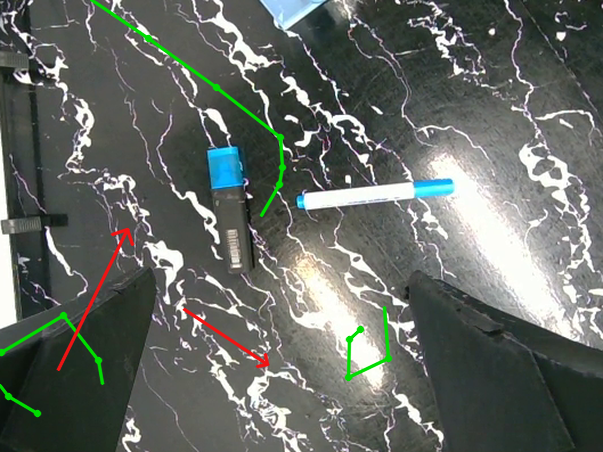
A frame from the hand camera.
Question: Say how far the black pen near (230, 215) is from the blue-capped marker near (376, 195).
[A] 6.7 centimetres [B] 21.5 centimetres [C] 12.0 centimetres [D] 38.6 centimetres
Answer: C

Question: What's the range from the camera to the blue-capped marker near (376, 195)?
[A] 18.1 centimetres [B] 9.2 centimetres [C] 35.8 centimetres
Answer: C

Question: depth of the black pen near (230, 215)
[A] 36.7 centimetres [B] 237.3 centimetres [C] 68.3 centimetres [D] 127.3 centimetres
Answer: A

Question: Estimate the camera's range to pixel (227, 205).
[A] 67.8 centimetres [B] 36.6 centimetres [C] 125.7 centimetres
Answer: B

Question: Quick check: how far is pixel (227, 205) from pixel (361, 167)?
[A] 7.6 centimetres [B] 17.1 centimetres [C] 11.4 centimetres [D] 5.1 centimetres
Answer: C

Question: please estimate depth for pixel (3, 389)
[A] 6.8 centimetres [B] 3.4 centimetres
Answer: A

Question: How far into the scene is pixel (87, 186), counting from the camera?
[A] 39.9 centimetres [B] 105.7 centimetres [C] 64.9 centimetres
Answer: A

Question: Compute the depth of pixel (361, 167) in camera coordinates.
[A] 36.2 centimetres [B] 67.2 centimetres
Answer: A

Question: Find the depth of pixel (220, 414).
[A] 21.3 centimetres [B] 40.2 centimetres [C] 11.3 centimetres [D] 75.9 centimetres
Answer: B

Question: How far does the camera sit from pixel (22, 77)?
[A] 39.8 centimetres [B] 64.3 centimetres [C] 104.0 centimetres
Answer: A

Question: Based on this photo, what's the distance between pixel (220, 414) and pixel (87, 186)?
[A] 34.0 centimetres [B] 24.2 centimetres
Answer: B

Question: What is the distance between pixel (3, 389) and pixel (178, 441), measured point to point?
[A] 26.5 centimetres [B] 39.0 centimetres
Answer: B

